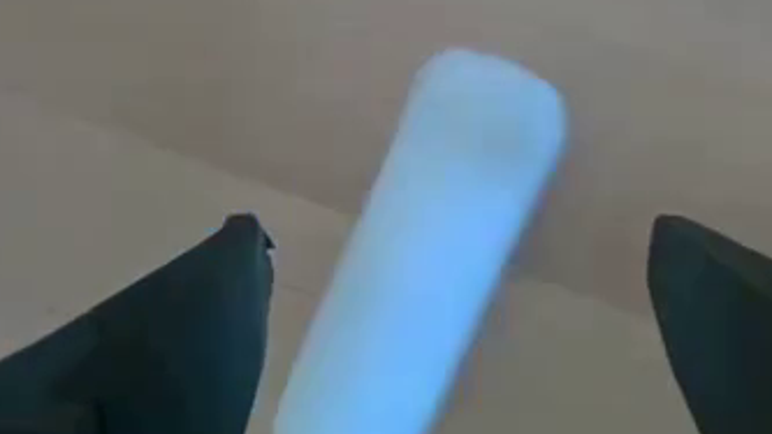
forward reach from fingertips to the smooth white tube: 1.5 centimetres
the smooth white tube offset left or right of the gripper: 0.8 centimetres to the left
